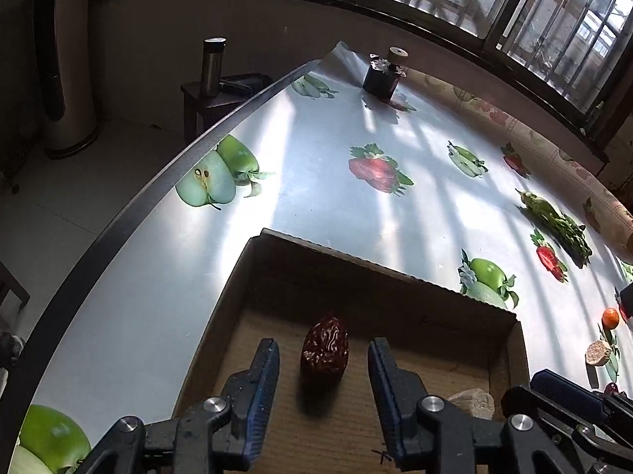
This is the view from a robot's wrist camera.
Question: To bring the camera into contact with one of the wrinkled red date seen at (324, 354) or the small bottle seen at (384, 72), which needs less travel?
Answer: The wrinkled red date.

Question: If the camera were focused on the small bottle seen at (384, 72), would switching to the wrinkled red date seen at (324, 354) mean focusing farther away?
Answer: No.

